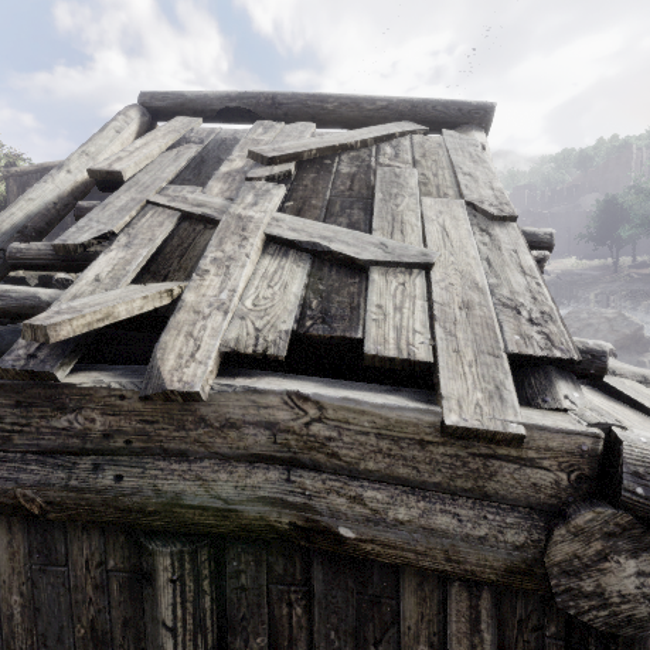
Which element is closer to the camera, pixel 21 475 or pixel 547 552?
pixel 547 552

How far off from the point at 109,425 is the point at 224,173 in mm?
3030

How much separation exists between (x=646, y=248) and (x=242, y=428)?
280ft

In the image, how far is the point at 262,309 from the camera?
109 inches

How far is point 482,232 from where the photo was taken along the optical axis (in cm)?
374

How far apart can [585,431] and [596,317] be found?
95.3 ft

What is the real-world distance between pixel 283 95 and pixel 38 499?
19.6ft

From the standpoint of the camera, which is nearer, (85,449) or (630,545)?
(630,545)

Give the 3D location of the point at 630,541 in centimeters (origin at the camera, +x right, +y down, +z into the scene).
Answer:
(134, 96, 212)

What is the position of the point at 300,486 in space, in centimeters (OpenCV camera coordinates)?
(-13, 83, 231)

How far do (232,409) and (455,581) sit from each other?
1.43 m

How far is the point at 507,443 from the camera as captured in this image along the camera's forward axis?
87.8 inches

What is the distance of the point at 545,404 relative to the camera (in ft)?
8.14

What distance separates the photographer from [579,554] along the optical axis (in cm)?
214

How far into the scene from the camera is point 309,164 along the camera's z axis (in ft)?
16.0

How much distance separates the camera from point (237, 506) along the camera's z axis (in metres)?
2.30

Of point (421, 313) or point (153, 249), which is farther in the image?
point (153, 249)

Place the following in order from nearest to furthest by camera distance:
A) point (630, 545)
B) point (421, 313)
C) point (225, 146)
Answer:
1. point (630, 545)
2. point (421, 313)
3. point (225, 146)

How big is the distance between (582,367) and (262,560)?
2.08m

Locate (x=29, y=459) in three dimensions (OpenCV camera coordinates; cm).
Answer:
(-168, 76, 240)

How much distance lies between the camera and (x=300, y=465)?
92.7 inches

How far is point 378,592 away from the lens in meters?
2.41

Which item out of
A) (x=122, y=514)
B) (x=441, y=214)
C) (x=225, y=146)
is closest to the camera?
(x=122, y=514)
